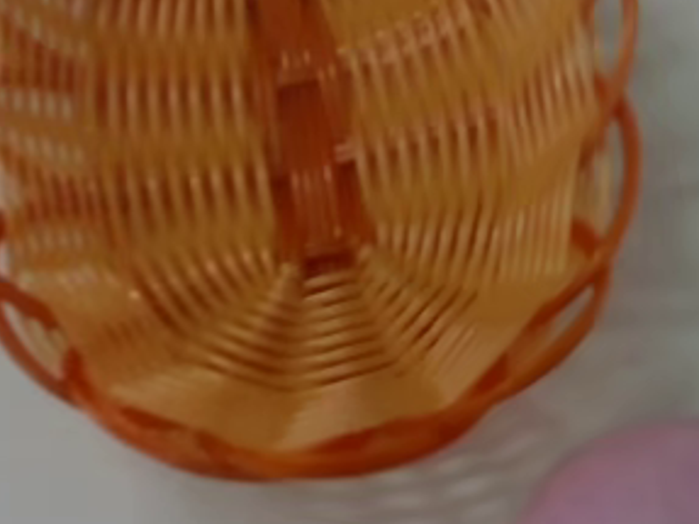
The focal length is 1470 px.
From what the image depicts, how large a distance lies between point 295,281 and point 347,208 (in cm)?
1.8

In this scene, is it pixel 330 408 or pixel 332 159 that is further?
pixel 332 159

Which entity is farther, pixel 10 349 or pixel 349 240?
pixel 349 240

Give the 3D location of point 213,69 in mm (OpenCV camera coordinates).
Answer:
(-27, -38, 297)

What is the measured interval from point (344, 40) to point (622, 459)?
0.117 m

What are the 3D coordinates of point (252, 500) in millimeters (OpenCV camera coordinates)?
(-17, 43, 266)

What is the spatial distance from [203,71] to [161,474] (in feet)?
0.264

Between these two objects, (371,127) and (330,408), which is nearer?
(330,408)

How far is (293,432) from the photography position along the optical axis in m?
0.244

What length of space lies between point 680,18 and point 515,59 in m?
0.048

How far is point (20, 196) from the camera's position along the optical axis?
10.34 inches

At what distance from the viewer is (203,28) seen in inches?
11.87

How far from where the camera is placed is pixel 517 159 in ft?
0.886

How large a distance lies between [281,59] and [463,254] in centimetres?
6.1

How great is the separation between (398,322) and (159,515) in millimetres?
54

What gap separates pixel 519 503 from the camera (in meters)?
0.260

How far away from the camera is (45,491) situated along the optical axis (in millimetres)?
271

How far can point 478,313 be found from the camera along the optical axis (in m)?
0.255

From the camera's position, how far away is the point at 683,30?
0.988 feet

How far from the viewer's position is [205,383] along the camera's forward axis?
257mm

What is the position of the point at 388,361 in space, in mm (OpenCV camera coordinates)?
(7, 18, 259)
